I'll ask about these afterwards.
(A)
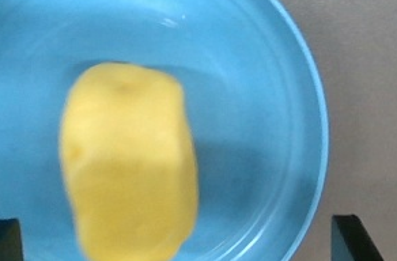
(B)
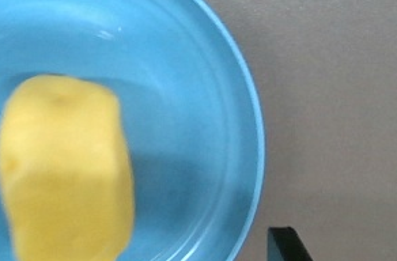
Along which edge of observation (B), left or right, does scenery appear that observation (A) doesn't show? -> right
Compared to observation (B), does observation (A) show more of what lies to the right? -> no
